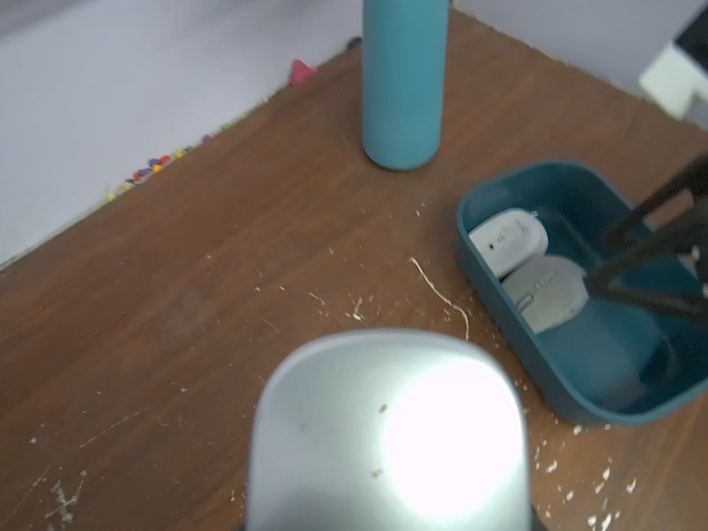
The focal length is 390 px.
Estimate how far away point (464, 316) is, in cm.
39.7
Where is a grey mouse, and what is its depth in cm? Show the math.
Location: (388, 485)
Edge pixels: (246, 498), (529, 498)
Size in pixels = 529 - 246 = 283 px
True size ≈ 5.3 cm
Distance from the camera = focal length * true size / size in pixels = 390 * 5.3 / 283 = 7.3 cm
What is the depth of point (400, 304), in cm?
40.5
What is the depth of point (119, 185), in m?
0.505
